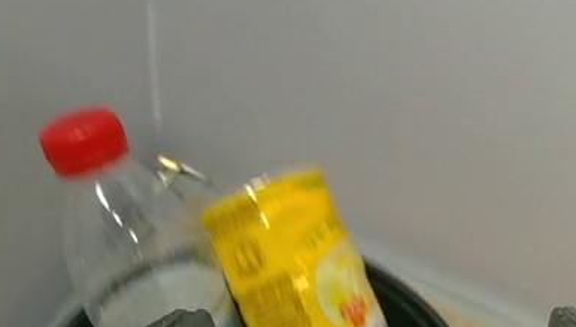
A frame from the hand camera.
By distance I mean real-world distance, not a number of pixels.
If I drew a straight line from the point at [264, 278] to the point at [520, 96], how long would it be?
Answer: 26.8 cm
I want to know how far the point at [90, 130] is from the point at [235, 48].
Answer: 30.9 cm
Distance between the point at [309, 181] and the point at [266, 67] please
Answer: 27.1 cm
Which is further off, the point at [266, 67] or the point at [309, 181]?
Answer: The point at [266, 67]
